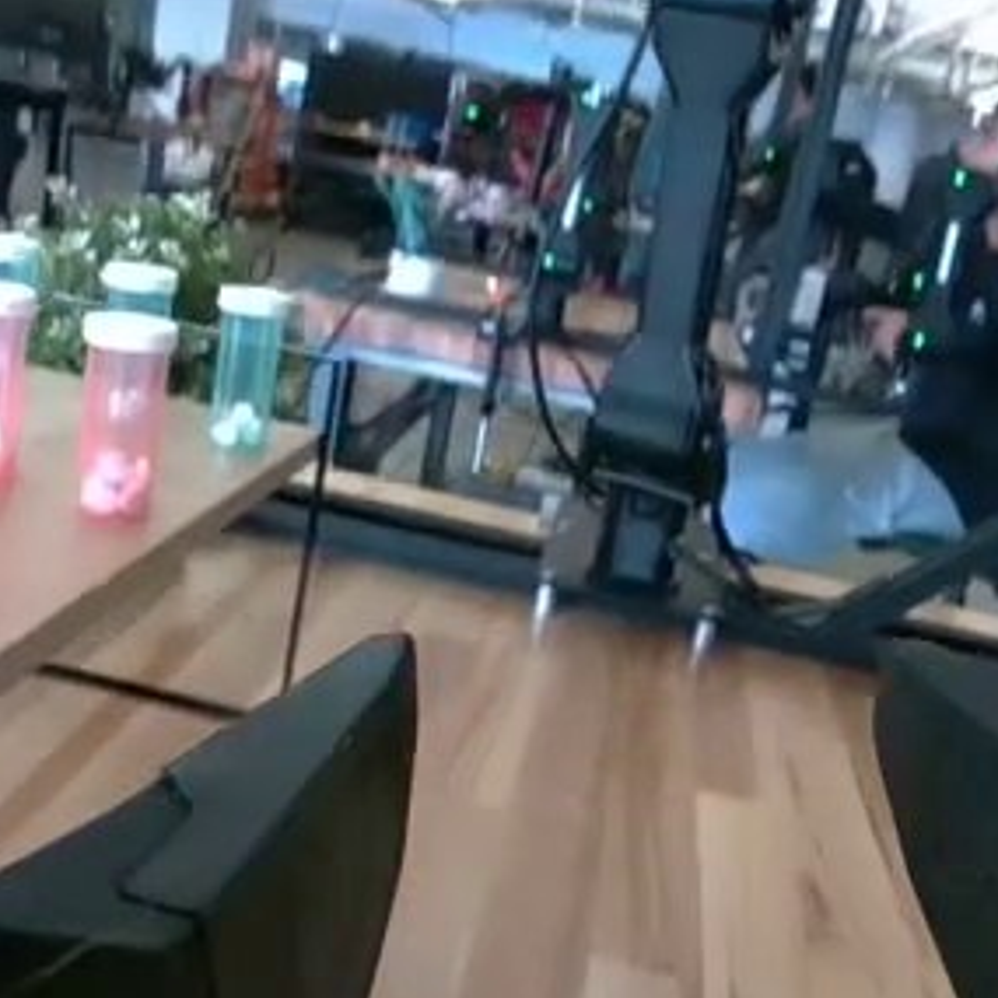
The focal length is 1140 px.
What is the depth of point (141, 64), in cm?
519.8
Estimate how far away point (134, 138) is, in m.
5.291
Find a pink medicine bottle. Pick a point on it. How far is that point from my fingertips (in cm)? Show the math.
Where the fingertips would meet: pixel (669, 694), depth ≈ 11.0 cm
Pink medicine bottle: pixel (124, 334), depth ≈ 33.5 cm
Ahead = object depth - fingertip depth = 33.5 - 11.0 = 22.5 cm
Right of the fingertips ≈ -14.0 cm
Down from the fingertips ≈ -6.7 cm
Straight-line distance = sqrt(ahead^2 + right^2 + down^2) = sqrt(22.5^2 + (-14.0)^2 + (-6.7)^2) = 27.3 cm
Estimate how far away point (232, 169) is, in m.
5.247
